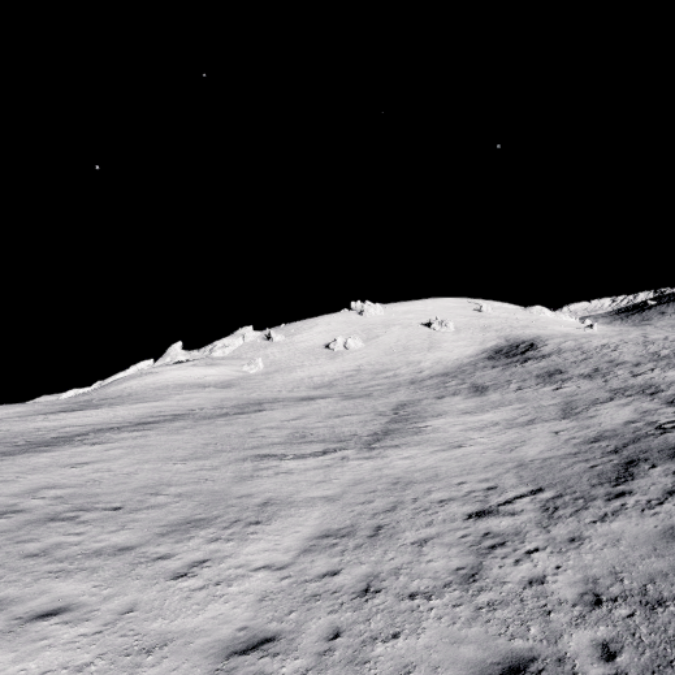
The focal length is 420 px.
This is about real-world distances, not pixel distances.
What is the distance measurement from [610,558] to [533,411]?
16.6 metres

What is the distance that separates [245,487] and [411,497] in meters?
5.97

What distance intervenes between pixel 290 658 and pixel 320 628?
783mm

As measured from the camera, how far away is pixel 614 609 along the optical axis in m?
6.65

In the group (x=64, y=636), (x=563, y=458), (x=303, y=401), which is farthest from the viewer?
(x=303, y=401)

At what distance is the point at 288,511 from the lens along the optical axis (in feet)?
40.9

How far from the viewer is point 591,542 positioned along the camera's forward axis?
8819 mm

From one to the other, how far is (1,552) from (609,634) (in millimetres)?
13361

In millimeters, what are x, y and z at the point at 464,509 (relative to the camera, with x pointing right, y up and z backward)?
(3614, -4922, -11497)

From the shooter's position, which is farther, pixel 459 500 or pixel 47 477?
pixel 47 477

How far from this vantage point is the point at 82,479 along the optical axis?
16.2 meters

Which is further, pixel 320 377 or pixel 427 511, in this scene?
pixel 320 377

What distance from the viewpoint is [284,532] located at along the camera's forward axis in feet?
36.3

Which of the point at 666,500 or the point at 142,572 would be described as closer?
the point at 142,572

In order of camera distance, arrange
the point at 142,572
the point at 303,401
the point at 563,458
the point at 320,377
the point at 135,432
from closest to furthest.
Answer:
the point at 142,572 → the point at 563,458 → the point at 135,432 → the point at 303,401 → the point at 320,377

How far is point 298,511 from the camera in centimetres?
1243

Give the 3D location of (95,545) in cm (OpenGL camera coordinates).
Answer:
(-622, -543, -1067)

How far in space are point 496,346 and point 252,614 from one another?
246 feet

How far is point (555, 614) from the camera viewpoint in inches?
265

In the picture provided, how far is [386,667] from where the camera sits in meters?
5.98

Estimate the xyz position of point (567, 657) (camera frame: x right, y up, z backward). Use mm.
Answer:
(3342, -4672, -5776)

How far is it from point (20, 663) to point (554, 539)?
1046 cm

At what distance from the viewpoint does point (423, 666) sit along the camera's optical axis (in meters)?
5.93
